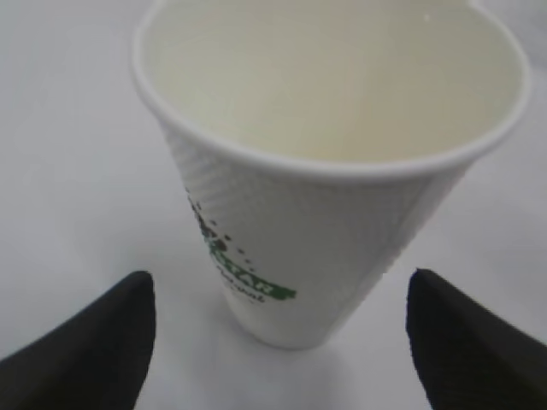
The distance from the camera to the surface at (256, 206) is nine centimetres.
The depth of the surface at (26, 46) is twenty-nine centimetres.
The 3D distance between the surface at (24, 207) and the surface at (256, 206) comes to sixteen centimetres.
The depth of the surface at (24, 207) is twenty centimetres.
